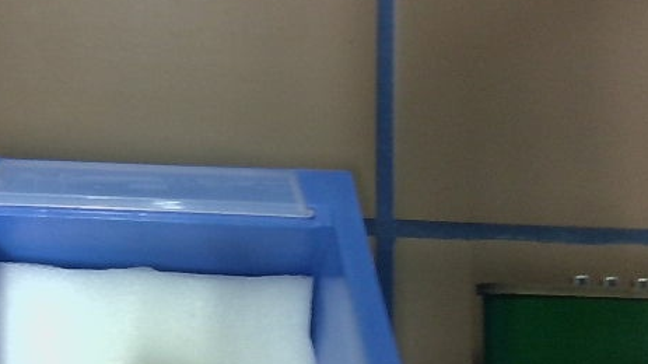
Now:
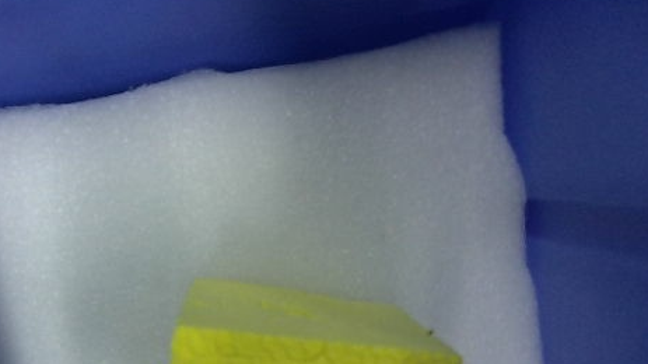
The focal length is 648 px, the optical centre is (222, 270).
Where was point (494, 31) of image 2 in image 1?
[309, 282]
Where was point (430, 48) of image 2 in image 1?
[275, 281]
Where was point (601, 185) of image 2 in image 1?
out of view
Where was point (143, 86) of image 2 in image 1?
[113, 268]
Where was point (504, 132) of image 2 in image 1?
[309, 337]
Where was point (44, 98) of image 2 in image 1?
[56, 262]
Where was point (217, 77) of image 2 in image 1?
[155, 272]
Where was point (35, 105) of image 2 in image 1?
[50, 265]
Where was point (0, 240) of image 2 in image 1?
[9, 336]
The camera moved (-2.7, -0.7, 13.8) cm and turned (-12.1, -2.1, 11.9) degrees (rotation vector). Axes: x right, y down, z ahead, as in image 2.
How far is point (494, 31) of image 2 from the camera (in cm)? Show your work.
Match in image 1: (309, 282)
Lens distortion: small
Corrected for the turn = (309, 282) rotated by (12.1, 2.1, -11.9) degrees = (322, 123)
Disparity in x = 322 − 494 = -172 px
Pixels from centre = 322 − 222 = 100 px
Depth = (focal length × move right − pixels from centre × move ahead) / disparity = (648 × (-2.7) − 100 × 13.8) / (-172) = (-1749.6 − 1380) / (-172) = -3129.6 / (-172) = 18.2 cm
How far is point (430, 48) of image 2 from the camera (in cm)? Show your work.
Match in image 1: (275, 281)
Lens distortion: small
Corrected for the turn = (275, 281) rotated by (12.1, 2.1, -11.9) degrees = (287, 129)
Disparity in x = 287 − 430 = -143 px
Pixels from centre = 287 − 222 = 65 px
Depth = (focal length × move right − pixels from centre × move ahead) / disparity = (648 × (-2.7) − 65 × 13.8) / (-143) = (-1749.6 − 897) / (-143) = -2646.6 / (-143) = 18.5 cm
